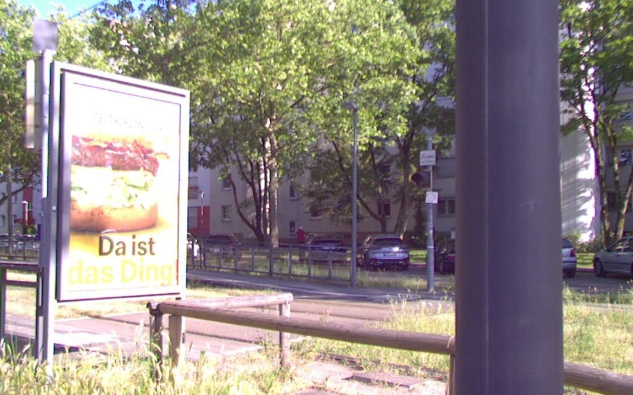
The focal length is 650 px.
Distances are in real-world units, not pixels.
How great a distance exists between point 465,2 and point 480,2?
8 cm

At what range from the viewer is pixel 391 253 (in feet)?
85.4

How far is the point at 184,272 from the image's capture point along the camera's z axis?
6143 millimetres

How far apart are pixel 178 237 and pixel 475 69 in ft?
14.7

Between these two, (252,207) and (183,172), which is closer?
(183,172)

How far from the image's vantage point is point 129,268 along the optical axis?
5691mm

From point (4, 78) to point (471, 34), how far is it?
1176 inches

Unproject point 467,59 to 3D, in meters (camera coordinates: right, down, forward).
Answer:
(0.48, -0.43, 2.13)

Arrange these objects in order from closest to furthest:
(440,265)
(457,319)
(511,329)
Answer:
(511,329)
(457,319)
(440,265)

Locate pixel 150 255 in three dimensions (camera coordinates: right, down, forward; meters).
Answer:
(-1.53, 0.52, 5.85)

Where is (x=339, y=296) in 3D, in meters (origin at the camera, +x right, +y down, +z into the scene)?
(0.50, 2.15, 14.41)

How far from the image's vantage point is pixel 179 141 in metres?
6.17

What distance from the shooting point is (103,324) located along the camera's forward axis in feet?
31.0

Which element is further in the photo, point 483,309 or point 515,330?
point 483,309

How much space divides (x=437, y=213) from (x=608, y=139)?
14.7 meters

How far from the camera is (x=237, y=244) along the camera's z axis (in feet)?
63.4

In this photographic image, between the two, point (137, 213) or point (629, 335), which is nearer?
point (137, 213)

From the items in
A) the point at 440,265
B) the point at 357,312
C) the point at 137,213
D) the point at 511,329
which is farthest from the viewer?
the point at 440,265

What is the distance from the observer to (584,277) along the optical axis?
23068mm

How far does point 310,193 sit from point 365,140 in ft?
47.8

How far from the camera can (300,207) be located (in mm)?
53755

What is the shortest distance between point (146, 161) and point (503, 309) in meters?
7.57

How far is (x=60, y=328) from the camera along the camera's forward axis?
8.80 meters
